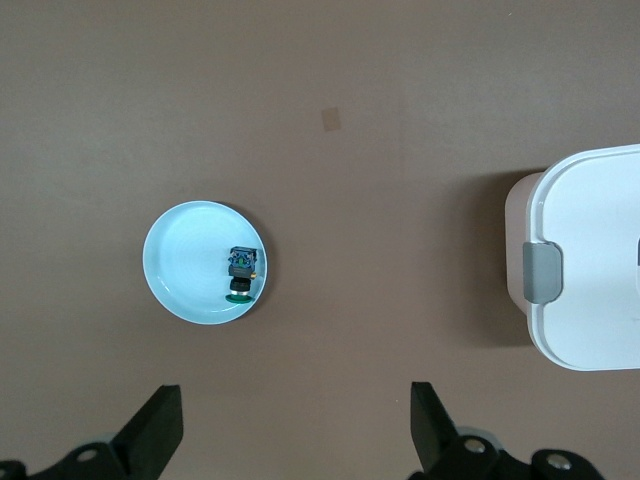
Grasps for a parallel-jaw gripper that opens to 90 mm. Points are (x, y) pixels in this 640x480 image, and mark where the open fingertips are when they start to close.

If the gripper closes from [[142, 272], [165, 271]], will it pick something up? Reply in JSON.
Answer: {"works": true}

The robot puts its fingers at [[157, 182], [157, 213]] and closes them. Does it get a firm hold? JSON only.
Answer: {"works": false, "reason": "misses"}

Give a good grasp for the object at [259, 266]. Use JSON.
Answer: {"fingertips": [[223, 251], [276, 277]]}

